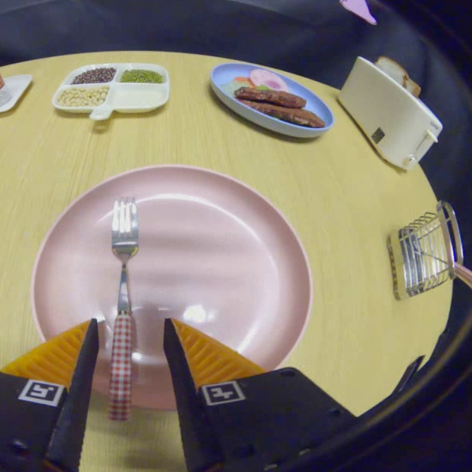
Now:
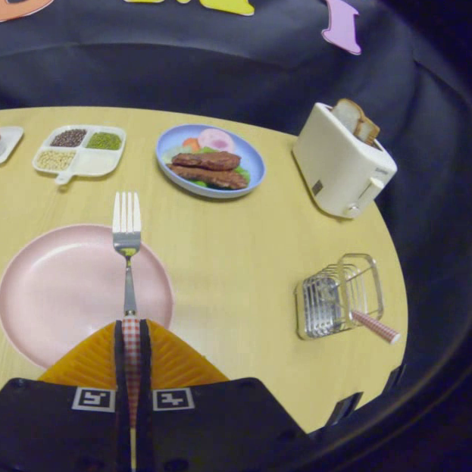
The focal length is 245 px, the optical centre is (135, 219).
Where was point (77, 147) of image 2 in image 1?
[109, 82]
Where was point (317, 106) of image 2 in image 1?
[361, 60]
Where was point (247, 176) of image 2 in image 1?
[318, 116]
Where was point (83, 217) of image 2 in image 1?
[139, 159]
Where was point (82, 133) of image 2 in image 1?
[111, 71]
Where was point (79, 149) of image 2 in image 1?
[112, 84]
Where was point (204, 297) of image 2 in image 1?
[319, 257]
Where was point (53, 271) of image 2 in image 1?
[113, 240]
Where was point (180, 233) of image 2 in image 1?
[272, 177]
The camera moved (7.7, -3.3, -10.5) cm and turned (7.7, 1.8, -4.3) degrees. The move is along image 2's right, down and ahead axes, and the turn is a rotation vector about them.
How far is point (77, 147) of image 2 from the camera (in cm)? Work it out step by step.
Same point in image 1: (109, 82)
Lens distortion: too large to triangulate
Estimated depth ≈ 43.0 cm
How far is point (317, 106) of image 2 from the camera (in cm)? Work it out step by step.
Same point in image 1: (361, 60)
Lens distortion: too large to triangulate
Estimated depth ≈ 33.0 cm
